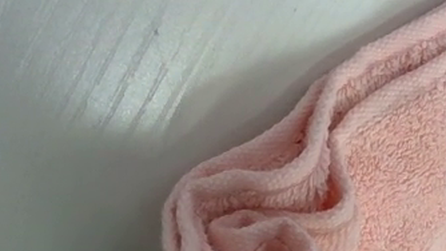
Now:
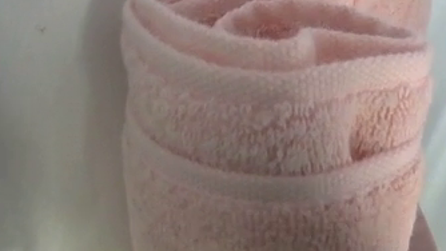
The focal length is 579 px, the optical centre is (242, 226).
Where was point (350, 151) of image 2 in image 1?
moved
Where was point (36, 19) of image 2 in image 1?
out of view
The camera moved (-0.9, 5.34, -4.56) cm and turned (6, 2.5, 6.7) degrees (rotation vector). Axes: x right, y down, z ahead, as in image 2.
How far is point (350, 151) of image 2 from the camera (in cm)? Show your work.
Same point in image 1: it moved, so can't triangulate
Depth by eye ≈ 12.4 cm
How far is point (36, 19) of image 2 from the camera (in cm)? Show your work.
Same point in image 1: out of view, so can't triangulate
Depth by eye ≈ 13.4 cm
